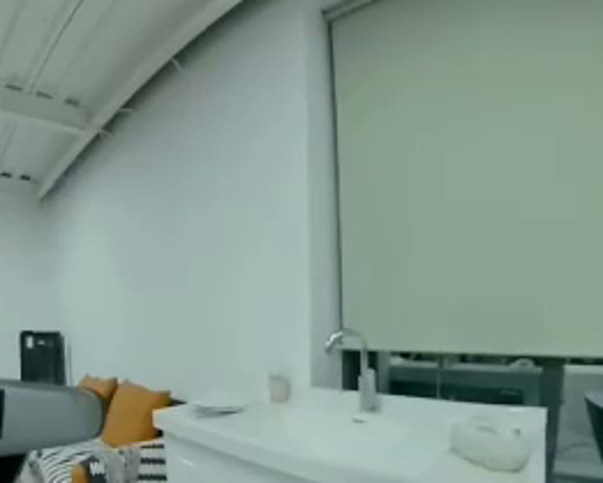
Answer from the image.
(1) What's the camera-distance offset of point (345,79) beyond point (220,465)?
Solution: 418 millimetres
(2) What's the camera-distance offset of point (91,135) beyond point (246,86)?
Solution: 604 millimetres
(3) What's the camera-distance offset of point (190,165) beyond point (553,132)?
Solution: 459 millimetres
(4) How far is point (553,132) located from point (190,165)?
Solution: 979 millimetres
(5) Distance of point (463,248) from camera < 400 millimetres? Answer yes or no.
Solution: No
(6) Next, the distance between point (246,86) and point (91,135).
Solution: 1066 millimetres
(7) Kindly provide the distance between point (220,465) and point (345,79).
Solution: 1008 millimetres
